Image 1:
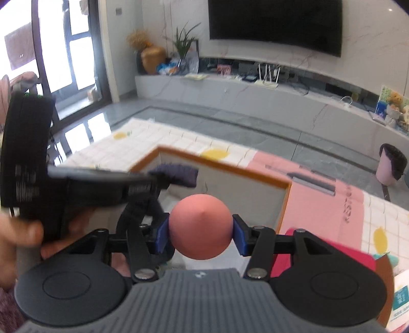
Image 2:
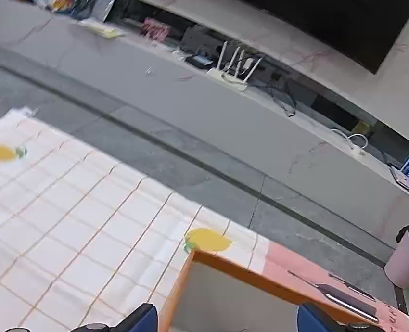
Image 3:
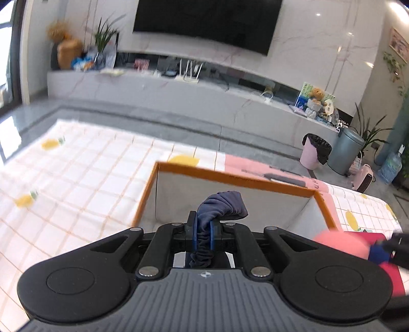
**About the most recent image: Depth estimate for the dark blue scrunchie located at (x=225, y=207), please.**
About 132 millimeters

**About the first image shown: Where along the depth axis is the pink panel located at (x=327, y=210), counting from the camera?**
About 309 millimeters

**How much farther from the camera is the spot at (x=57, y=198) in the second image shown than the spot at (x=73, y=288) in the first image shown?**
395 millimeters

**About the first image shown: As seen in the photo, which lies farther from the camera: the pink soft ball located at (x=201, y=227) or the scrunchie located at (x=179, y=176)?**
The scrunchie

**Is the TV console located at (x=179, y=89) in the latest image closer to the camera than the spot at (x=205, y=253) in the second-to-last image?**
No

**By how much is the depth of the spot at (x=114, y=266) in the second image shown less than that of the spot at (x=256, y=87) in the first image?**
1023 millimeters

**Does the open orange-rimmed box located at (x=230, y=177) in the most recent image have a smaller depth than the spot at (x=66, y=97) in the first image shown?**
Yes

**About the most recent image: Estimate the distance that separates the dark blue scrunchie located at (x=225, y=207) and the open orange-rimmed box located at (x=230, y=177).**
About 83 millimeters

